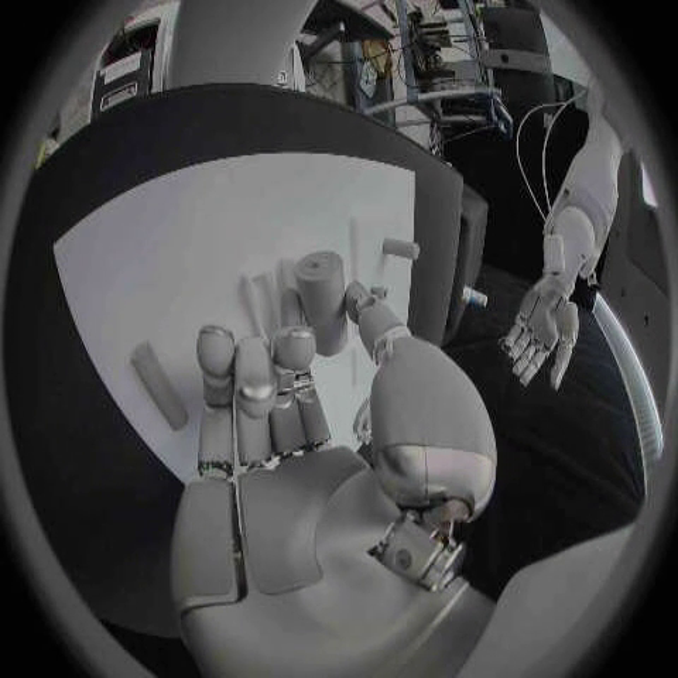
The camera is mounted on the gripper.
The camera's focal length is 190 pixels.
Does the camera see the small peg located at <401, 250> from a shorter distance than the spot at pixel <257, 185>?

No.

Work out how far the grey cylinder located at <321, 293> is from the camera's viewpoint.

12.2 centimeters.

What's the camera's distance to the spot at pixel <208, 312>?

11.0 centimeters.

